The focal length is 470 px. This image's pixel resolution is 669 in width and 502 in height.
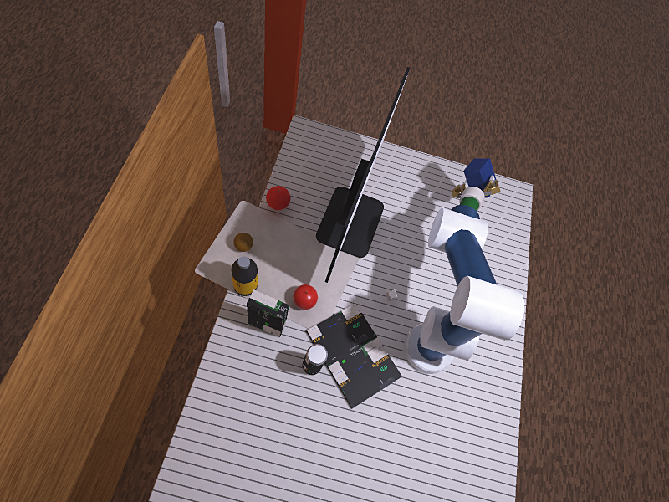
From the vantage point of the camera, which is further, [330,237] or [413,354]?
[330,237]

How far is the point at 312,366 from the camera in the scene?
1168 mm

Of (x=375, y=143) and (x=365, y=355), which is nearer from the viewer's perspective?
(x=365, y=355)

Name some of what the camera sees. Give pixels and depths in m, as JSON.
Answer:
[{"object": "can", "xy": [314, 359], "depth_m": 1.147}, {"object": "box", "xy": [267, 313], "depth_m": 1.147}, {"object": "bottle", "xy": [244, 276], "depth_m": 1.218}]

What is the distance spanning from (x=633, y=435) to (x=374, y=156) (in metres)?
2.112

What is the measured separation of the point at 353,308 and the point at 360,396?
245mm

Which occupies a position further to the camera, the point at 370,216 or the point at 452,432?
the point at 370,216

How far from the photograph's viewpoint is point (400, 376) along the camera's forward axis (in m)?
1.283

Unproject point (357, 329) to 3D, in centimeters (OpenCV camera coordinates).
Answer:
(6.5, 22.1, 132.4)

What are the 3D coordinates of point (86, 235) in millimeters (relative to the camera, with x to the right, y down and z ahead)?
(-590, -37, 1112)

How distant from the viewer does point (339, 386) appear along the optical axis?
1249 mm

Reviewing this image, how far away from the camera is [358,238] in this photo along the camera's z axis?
1.449 m

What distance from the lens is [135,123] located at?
8.592 feet

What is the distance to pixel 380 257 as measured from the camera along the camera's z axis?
4.742 feet

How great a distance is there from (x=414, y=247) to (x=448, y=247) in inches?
13.64

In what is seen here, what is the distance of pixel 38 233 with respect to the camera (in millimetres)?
2269

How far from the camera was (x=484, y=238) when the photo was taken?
1141 mm

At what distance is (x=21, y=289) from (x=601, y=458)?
280.6cm
